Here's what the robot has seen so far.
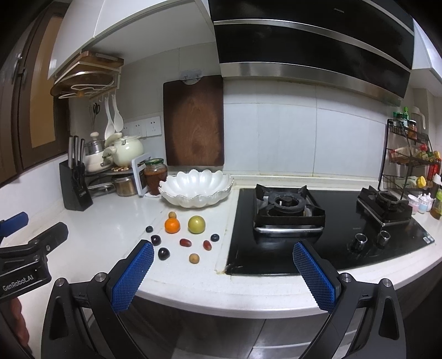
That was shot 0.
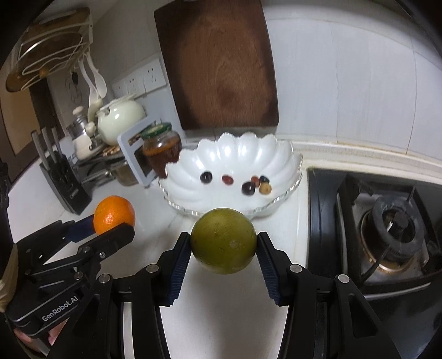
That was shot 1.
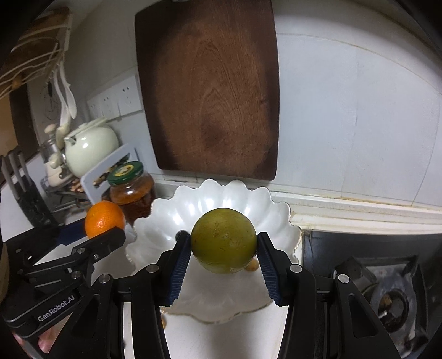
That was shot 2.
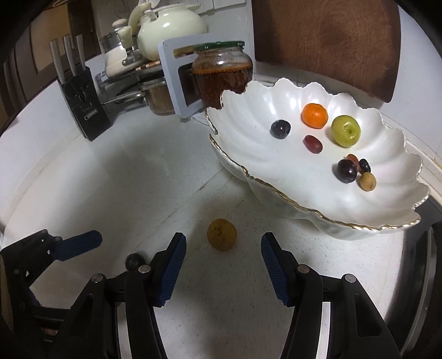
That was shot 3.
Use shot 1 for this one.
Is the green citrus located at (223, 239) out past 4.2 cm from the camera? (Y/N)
Y.

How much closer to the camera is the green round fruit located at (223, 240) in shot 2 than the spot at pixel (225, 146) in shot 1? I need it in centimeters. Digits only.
33.9

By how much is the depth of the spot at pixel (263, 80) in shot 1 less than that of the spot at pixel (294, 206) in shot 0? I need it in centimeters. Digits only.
16.3

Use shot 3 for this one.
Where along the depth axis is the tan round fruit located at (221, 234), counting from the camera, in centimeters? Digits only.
13.4

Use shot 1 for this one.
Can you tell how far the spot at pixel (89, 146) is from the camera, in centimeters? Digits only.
42.7

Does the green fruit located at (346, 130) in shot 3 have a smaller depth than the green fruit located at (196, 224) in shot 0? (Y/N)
Y.

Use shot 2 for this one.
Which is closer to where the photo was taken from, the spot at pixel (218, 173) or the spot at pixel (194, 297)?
spot at pixel (194, 297)

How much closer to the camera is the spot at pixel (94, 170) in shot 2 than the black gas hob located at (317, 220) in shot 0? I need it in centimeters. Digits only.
13.1

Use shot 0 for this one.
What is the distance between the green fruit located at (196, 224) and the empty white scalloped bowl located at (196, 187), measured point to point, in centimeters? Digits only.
30.7

